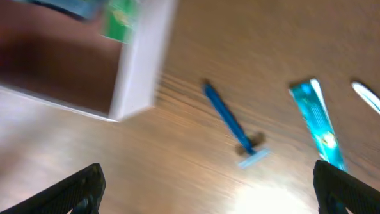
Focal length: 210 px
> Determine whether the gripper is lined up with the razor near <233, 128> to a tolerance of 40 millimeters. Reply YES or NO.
NO
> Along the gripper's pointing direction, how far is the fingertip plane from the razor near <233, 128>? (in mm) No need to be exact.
160 millimeters
